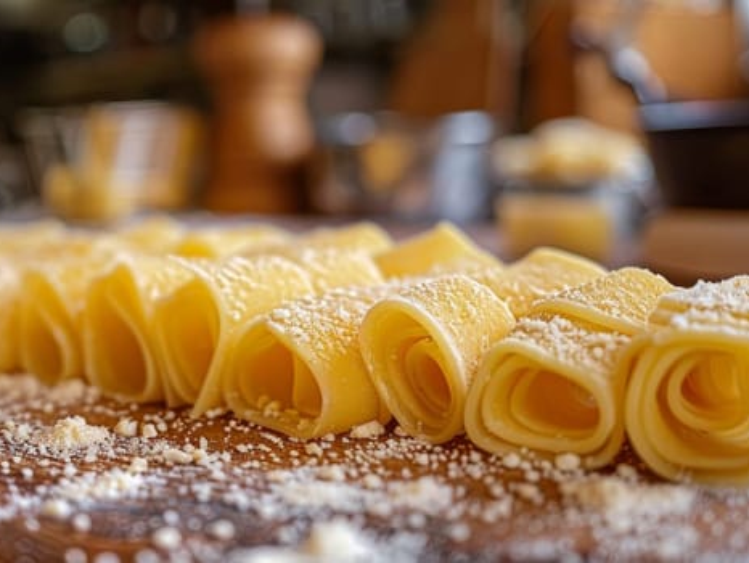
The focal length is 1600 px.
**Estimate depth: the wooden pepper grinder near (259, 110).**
roughly 42.8 in

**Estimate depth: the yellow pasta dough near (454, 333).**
roughly 14.5 in

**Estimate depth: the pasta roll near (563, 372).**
roughly 13.6 in

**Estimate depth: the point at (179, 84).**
roughly 59.7 in

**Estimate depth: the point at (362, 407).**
roughly 15.0 in

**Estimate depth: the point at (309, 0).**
roughly 52.7 in

